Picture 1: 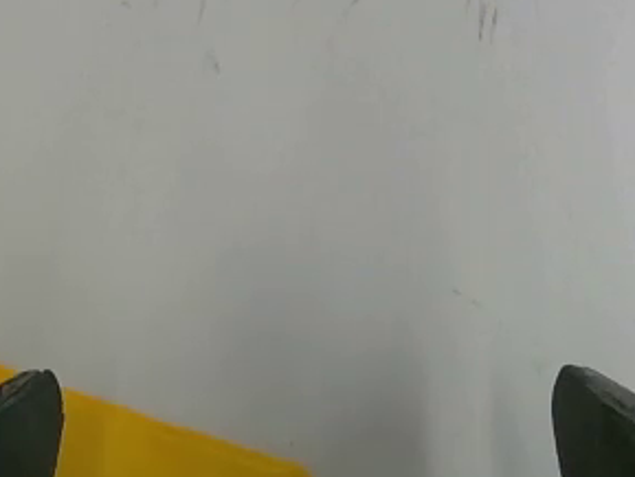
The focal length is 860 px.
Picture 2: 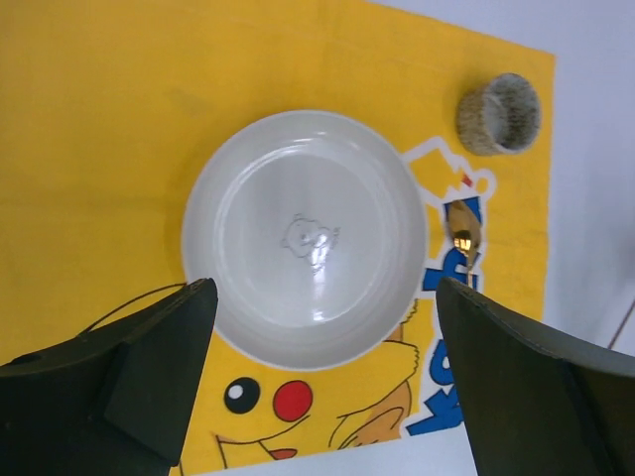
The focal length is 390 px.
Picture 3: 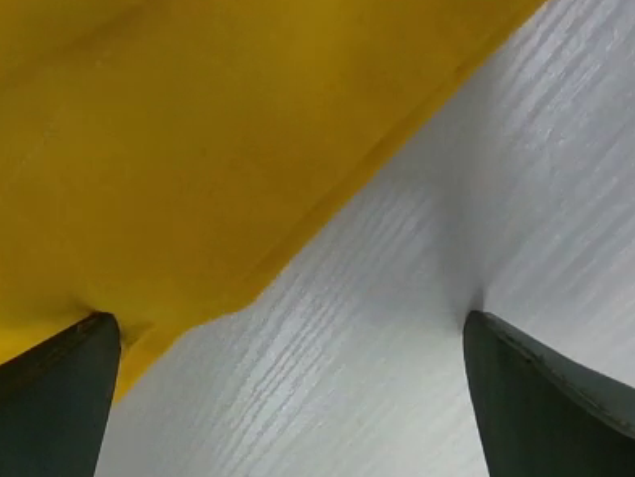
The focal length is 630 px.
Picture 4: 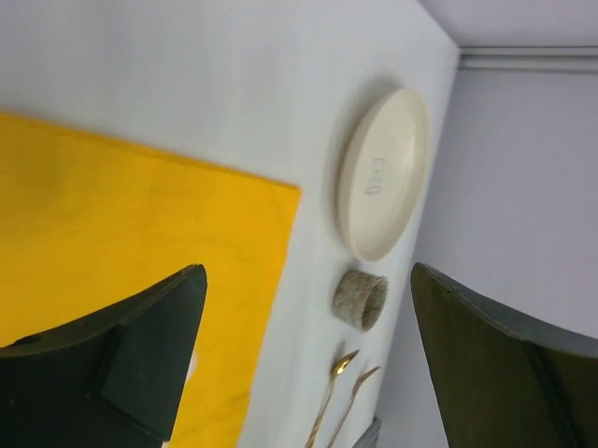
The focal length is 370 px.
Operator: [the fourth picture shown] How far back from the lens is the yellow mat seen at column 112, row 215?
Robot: I'd say 18.0 cm.
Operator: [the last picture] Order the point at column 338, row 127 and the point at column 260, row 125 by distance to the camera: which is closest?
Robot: It's the point at column 260, row 125.
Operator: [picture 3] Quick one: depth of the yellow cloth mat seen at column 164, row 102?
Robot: About 11.1 cm.
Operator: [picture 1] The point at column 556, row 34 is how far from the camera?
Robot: Depth: 24.7 cm.
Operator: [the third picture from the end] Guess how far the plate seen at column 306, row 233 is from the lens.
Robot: Somewhere near 31.4 cm.
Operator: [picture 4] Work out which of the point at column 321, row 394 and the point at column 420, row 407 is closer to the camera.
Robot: The point at column 321, row 394 is closer to the camera.
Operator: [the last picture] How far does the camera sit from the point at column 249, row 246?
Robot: Approximately 27.2 cm.
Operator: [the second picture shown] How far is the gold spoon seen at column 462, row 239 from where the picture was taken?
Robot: The camera is 37.2 cm from the gold spoon seen at column 462, row 239.
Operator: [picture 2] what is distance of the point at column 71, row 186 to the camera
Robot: Approximately 25.5 cm.
